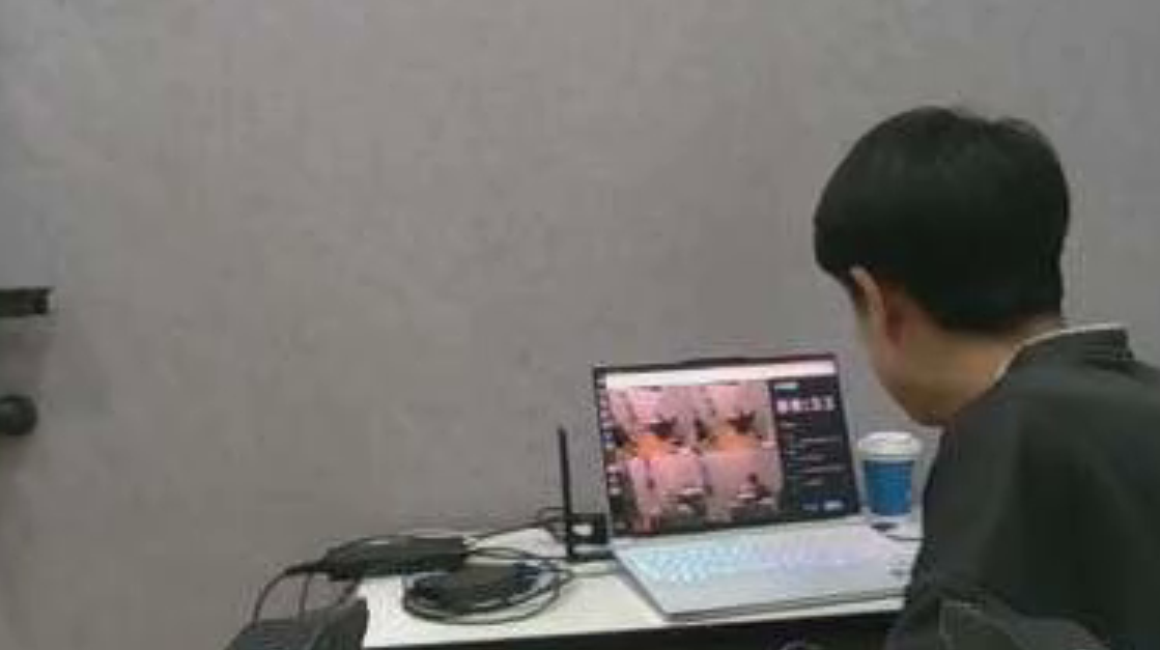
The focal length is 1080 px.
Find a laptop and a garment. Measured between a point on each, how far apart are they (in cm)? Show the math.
Laptop: at (732, 499), depth ≈ 128.8 cm
Garment: at (1105, 508), depth ≈ 64.9 cm
Difference in the image plane ≈ 17.8 cm
Depth difference = 128.8 - 64.9 = 63.9 cm
Total distance = sqrt(difference in the image plane^2 + depth difference^2) = sqrt(17.8^2 + 63.9^2) = 66.3 cm
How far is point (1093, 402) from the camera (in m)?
0.675
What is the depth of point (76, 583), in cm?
139.0
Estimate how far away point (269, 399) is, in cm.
140.7
